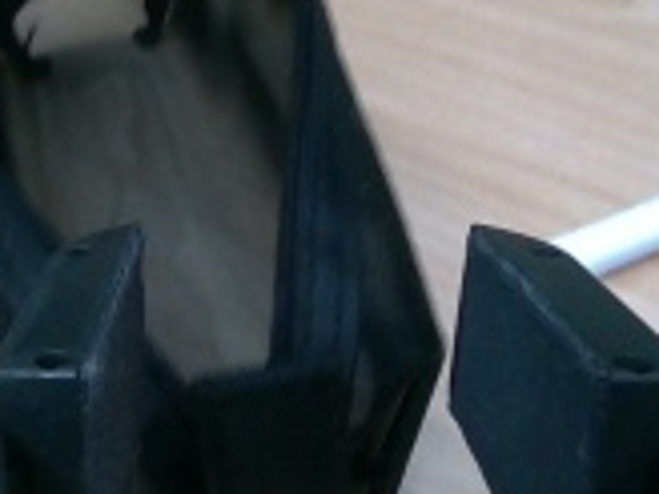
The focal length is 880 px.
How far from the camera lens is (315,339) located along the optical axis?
126mm

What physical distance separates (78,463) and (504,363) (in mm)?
46

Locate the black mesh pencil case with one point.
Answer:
(170, 242)

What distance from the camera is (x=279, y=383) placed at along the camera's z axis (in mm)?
122

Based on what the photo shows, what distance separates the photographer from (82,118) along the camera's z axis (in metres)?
0.263

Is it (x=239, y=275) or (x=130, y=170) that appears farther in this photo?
(x=130, y=170)

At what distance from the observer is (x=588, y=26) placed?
0.988 feet

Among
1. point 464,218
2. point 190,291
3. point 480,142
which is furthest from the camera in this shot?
point 480,142

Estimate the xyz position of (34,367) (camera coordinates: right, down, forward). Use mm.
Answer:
(-24, 10, 70)

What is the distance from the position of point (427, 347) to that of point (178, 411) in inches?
1.85

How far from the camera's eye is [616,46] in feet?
0.964

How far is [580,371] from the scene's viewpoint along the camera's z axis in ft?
0.258

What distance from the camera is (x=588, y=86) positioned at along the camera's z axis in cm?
27.8

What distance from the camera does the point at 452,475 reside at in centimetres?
18.7

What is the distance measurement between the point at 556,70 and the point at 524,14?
3.2cm

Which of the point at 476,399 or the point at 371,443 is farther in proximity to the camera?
the point at 371,443

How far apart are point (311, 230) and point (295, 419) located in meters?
0.029

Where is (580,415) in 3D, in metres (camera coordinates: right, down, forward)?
(0.021, 0.015, 0.079)
